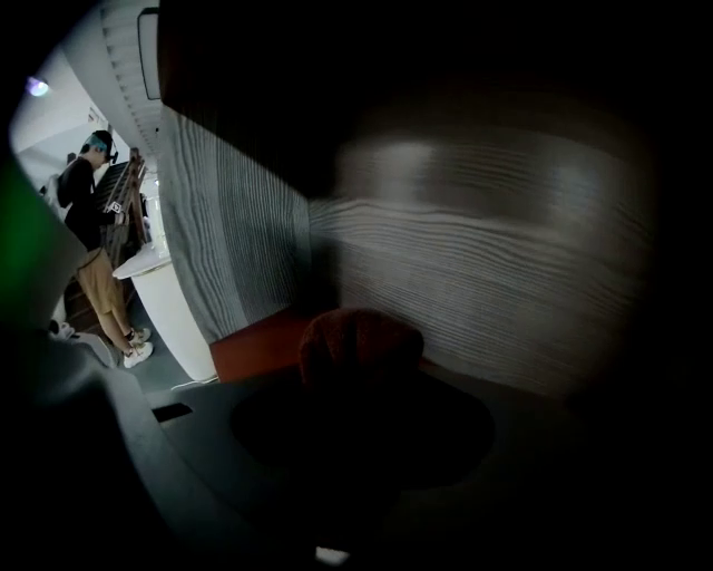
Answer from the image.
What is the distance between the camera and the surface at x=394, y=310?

13.6 cm, roughly.

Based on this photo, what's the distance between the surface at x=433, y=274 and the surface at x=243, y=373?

I'd say 17.3 cm.

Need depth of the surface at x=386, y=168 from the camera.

I'd estimate 10.2 cm.

